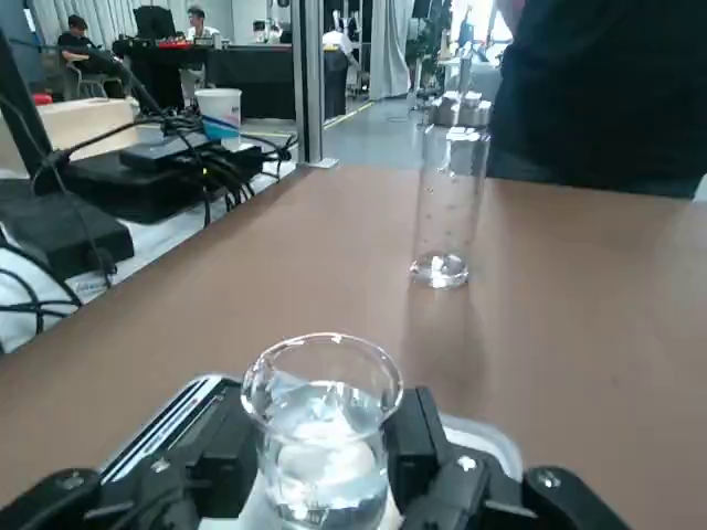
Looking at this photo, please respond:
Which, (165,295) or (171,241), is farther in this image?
(171,241)

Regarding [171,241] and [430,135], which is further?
[171,241]

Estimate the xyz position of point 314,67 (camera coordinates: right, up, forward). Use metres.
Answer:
(-0.071, 0.337, 0.710)

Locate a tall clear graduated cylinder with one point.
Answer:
(446, 210)

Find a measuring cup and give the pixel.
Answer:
[322,426]

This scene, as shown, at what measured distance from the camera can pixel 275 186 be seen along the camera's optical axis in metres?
0.683

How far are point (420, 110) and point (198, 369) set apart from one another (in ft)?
20.518

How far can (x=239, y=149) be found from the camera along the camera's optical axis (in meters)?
0.684

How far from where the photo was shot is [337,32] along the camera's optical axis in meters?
6.257

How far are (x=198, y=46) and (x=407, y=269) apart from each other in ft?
20.605

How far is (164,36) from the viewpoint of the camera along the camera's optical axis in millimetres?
5772

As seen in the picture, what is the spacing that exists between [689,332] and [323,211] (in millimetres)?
423

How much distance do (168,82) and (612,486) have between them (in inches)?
264.01

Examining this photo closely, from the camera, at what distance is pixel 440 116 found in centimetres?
35.5

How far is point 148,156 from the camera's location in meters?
0.565

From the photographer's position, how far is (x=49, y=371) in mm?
304

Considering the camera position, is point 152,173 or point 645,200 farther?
point 645,200

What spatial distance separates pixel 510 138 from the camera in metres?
0.754

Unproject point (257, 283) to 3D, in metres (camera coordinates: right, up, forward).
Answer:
(-0.097, -0.013, 0.418)
